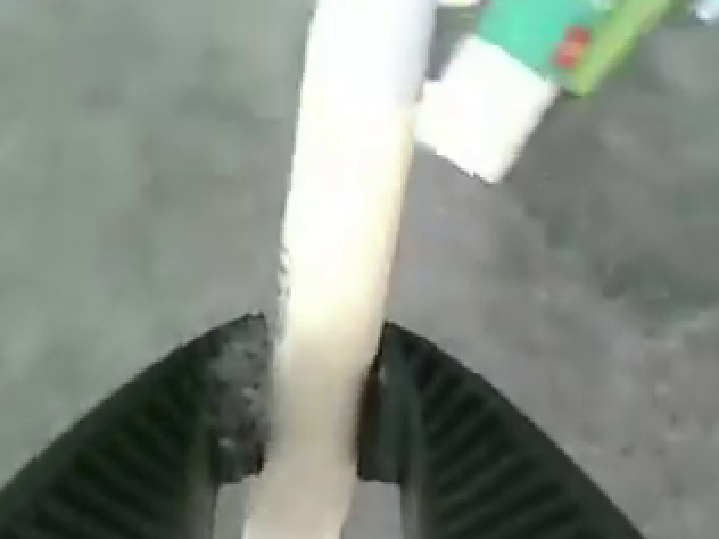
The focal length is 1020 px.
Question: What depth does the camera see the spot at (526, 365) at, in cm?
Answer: approx. 22.0 centimeters

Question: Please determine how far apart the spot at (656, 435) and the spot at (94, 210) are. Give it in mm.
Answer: approx. 129 millimeters

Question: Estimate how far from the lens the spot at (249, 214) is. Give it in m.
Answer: approx. 0.207 meters

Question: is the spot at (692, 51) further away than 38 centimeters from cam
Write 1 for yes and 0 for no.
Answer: 0

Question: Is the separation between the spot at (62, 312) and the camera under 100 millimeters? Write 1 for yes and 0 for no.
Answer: 0

